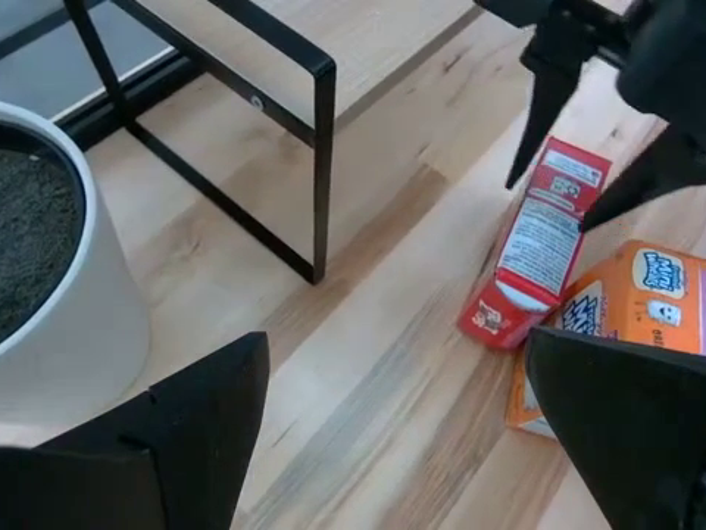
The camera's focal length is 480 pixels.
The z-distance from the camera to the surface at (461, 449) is 28.8 centimeters.
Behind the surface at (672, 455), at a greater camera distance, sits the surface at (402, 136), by 33.0 centimeters.
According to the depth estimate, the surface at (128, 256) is 32.9 centimeters from the camera.
